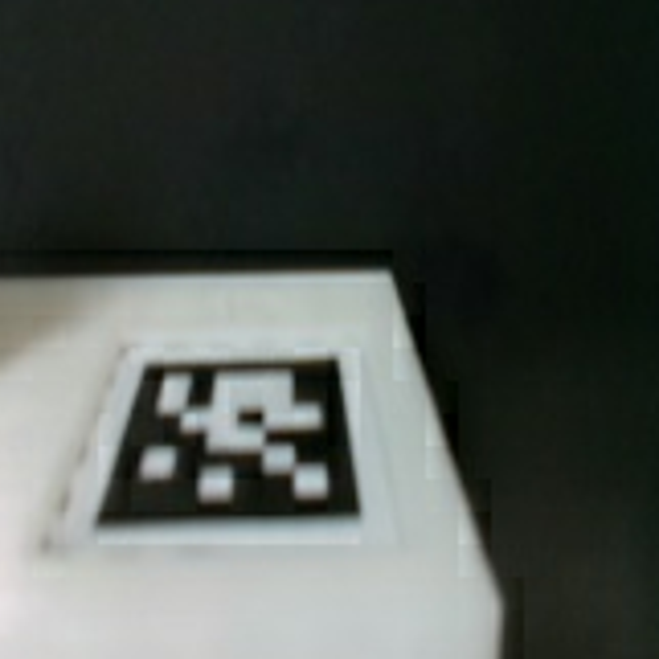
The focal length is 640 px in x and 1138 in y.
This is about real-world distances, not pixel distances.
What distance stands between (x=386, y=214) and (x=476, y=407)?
0.065 ft

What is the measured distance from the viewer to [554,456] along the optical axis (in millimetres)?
91

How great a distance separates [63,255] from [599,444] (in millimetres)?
74

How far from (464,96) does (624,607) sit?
0.048 meters

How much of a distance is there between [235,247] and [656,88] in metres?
0.054

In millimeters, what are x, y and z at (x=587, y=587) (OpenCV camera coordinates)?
(37, 21, 95)

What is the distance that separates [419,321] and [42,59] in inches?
2.05

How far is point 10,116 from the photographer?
0.266 feet

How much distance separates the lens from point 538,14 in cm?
8.0

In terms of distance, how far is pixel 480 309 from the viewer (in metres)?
0.087

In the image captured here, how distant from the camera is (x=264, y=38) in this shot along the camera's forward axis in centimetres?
8.0

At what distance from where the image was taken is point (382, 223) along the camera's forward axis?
8.5cm

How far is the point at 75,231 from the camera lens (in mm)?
84

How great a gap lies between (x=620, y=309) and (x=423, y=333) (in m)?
0.026

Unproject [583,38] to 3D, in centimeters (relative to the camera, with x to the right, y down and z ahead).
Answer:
(3.1, -2.0, 8.1)

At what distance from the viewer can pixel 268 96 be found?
0.267 ft

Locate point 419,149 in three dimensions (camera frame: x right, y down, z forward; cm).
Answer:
(1.2, -1.3, 8.3)

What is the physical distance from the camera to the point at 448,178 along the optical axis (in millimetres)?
84
